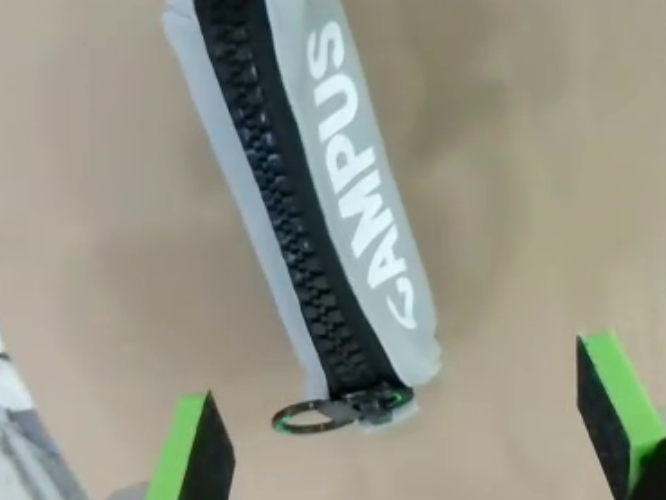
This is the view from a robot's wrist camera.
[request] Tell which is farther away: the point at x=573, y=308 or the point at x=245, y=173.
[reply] the point at x=573, y=308
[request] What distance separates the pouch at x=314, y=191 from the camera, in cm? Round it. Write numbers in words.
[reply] twenty-three centimetres
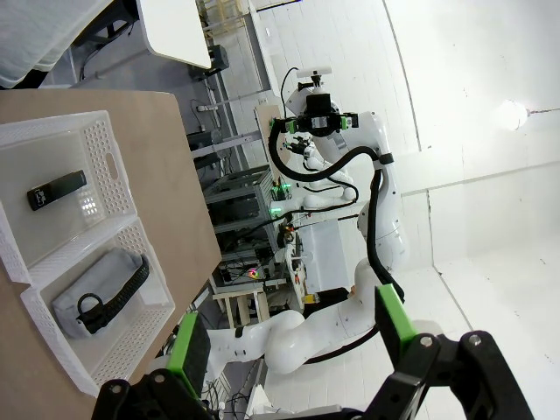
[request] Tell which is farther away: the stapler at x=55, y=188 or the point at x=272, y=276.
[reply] the point at x=272, y=276
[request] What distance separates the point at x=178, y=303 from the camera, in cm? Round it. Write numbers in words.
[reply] seventy-eight centimetres
